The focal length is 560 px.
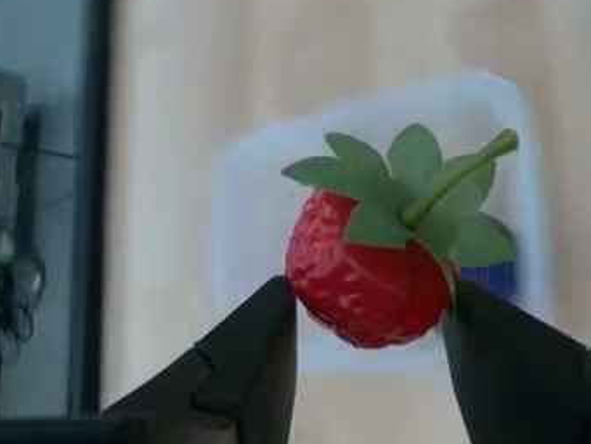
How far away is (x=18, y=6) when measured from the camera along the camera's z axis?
2377 mm

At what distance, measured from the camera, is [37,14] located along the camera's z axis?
226.9 centimetres

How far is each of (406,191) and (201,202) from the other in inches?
12.08

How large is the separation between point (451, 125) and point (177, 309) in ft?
0.75

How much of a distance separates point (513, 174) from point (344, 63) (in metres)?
0.13

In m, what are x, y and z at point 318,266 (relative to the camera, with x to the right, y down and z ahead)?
(0.004, 0.008, 0.100)

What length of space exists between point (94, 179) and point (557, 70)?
1.154 feet

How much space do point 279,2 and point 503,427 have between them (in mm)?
353

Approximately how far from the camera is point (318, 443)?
1.039 ft

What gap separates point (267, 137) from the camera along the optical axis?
0.37 m

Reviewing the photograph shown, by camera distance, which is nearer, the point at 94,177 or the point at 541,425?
the point at 541,425

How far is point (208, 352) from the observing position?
74 millimetres

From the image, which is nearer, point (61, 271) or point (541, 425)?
point (541, 425)

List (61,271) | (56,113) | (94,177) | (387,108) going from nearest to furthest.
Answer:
(387,108) → (94,177) → (61,271) → (56,113)

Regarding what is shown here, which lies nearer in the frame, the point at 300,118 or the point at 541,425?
the point at 541,425

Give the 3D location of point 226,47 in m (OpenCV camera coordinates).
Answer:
(-0.050, -0.126, 0.407)

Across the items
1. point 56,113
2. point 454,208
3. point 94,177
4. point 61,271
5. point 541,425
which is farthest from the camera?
point 56,113

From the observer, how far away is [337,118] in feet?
1.10

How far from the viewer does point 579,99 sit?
252 mm

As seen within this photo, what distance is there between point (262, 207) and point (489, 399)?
11.31 inches

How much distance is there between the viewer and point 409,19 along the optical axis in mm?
314

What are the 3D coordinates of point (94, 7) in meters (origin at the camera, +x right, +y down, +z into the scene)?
(-0.174, -0.186, 0.490)

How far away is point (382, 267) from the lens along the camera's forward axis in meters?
0.10
